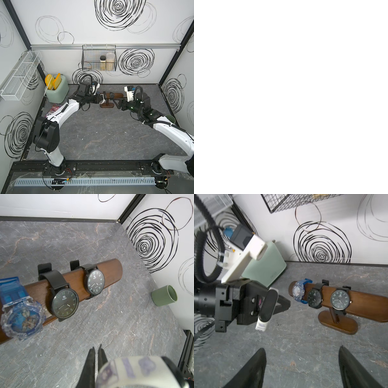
Is the arm lined up on the white-strapped watch located at (268, 306), give or take 1.5 inches?
Answer:
no
Would the white-strapped watch located at (268, 306) remain out ahead of the end effector after it moves 1.3 inches forward?
Answer:
yes
In 3D, how far are the fingertips from the stand located at (369, 303)?
Answer:
~6.7 inches
